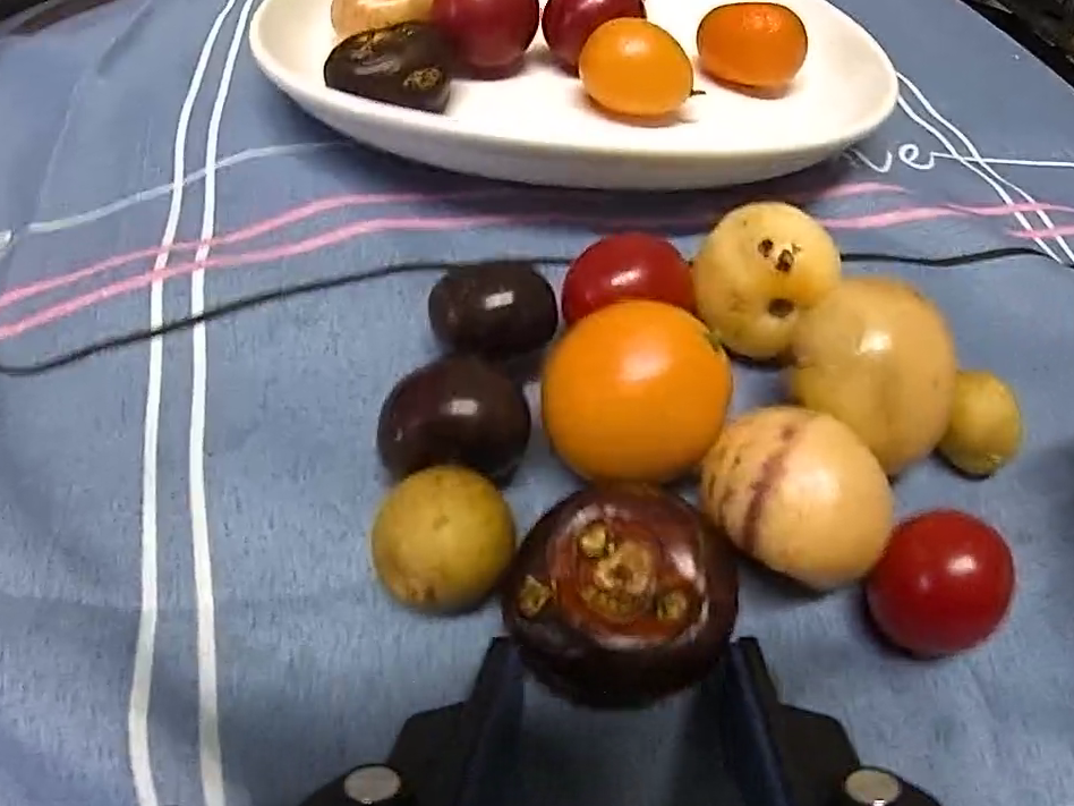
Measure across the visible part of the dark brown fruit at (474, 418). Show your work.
Actual size ≈ 3.0 cm
Edges: (380, 414), (531, 421)
Apparent size = √((531 - 380)² + (421 - 414)²) = 151 px
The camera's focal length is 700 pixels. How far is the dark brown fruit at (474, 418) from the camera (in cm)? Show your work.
Distance from the camera = focal length · actual size / apparent size = 700 · 3.0 / 151 = 13.9 cm
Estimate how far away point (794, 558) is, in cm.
12.0
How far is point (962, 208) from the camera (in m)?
0.23
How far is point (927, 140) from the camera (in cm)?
25.9
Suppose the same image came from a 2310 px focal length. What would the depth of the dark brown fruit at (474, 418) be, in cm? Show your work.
Distance from the camera = focal length · actual size / apparent size = 2310 · 3.0 / 151 = 45.9 cm
